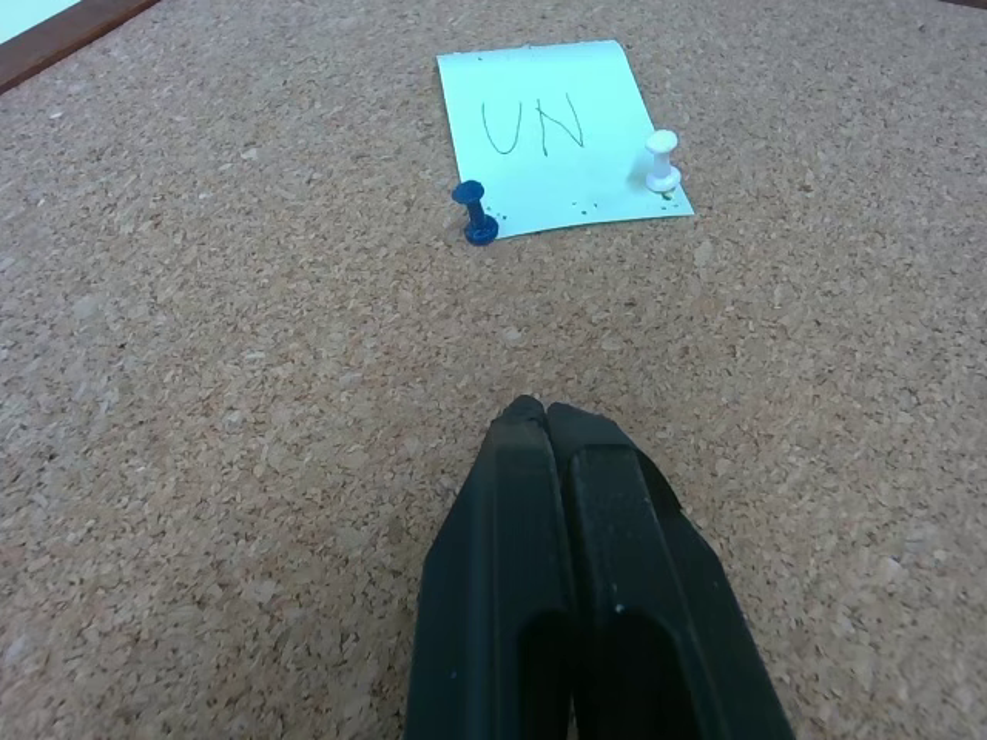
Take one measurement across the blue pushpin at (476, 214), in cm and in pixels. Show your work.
Actual span ≈ 1.4 cm
Endpoints: (465, 182), (486, 243)
Span in the image = √((486 - 465)² + (243 - 182)²) = 65 px
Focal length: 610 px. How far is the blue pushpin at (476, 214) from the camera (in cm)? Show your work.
Distance = focal length · actual span / span in the image = 610 · 1.4 / 65 = 13.1 cm
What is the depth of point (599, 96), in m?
0.162
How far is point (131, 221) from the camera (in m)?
0.137
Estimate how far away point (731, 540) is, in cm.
9.7
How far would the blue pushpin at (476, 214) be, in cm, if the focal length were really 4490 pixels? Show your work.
Distance = focal length · actual span / span in the image = 4490 · 1.4 / 65 = 96.7 cm
